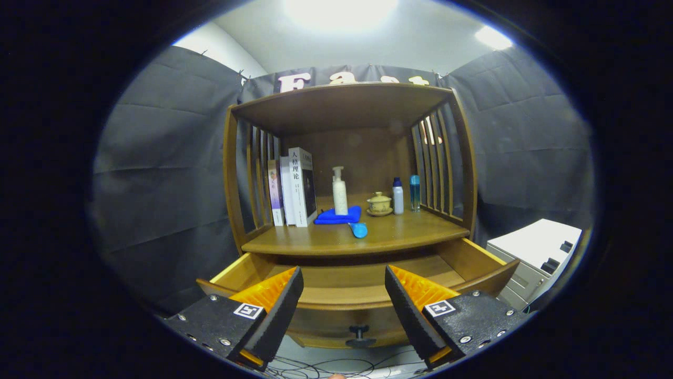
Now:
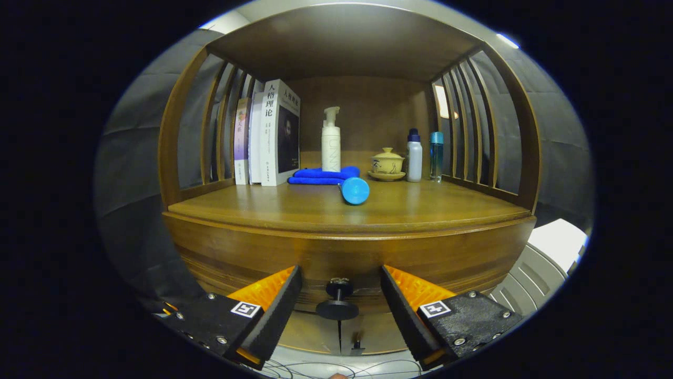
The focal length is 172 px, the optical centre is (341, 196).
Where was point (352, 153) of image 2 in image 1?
[354, 196]
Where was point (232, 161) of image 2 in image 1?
[269, 208]
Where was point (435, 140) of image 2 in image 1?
[413, 182]
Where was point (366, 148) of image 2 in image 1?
[364, 190]
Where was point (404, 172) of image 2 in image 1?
[392, 209]
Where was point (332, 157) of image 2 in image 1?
[341, 203]
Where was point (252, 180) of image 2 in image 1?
[288, 223]
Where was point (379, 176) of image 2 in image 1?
[375, 214]
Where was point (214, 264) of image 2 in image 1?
hidden
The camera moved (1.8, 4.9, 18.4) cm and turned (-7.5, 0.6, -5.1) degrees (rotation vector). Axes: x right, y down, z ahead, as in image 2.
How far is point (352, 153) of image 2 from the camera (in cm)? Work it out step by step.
In image 1: (354, 196)
Lens distortion: too large to triangulate
Depth ≈ 46.0 cm
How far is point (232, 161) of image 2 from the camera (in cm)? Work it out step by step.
In image 1: (269, 208)
Lens distortion: too large to triangulate
Depth ≈ 32.9 cm
